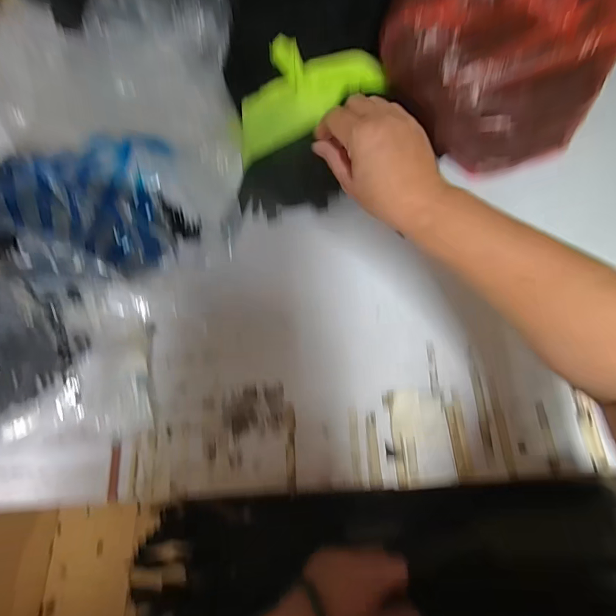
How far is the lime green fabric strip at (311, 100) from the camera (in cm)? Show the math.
Opposite edges: (241, 156), (385, 77)
Physical size ≈ 20.3 cm
Size in the image = √((385 − 241)² + (156 − 77)²) = 164 px
Focal length ≈ 380 px
Distance from the camera = focal length × physical size / size in the image = 380 × 20.3 / 164 = 47.0 cm
